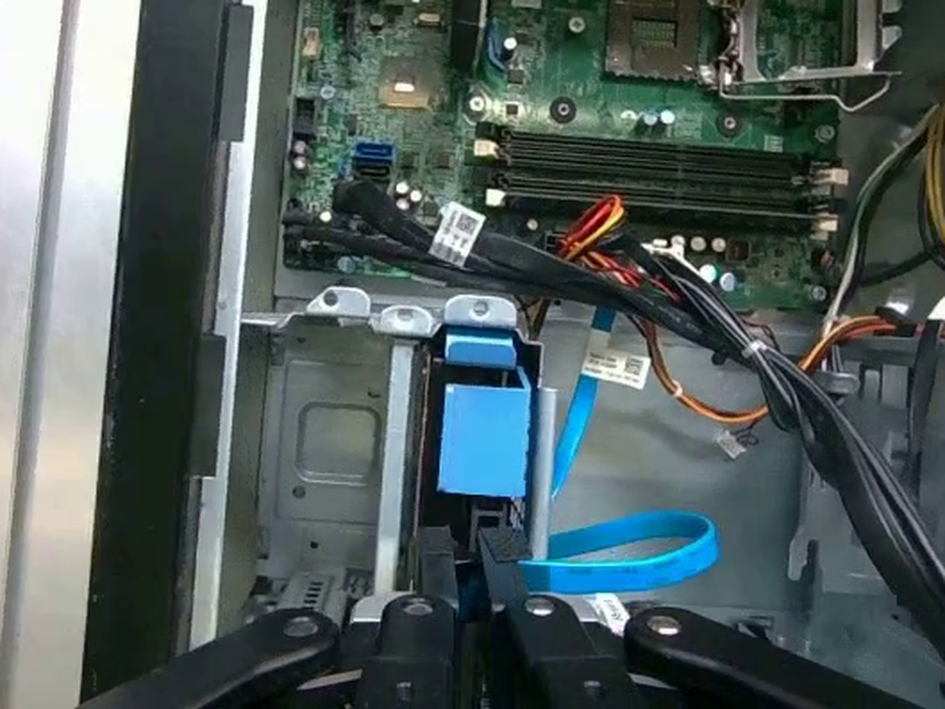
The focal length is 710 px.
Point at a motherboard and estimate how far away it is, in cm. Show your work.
Position in the image: (542, 31)
Opposite edges: (298, 36), (843, 85)
Span in the image = √((843 − 298)² + (85 − 36)²) = 547 px
Actual span ≈ 23.9 cm
Depth = focal length × actual span / span in the image = 710 × 23.9 / 547 = 31.0 cm
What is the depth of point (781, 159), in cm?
31.0
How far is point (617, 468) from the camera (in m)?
0.329
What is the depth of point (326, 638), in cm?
10.0
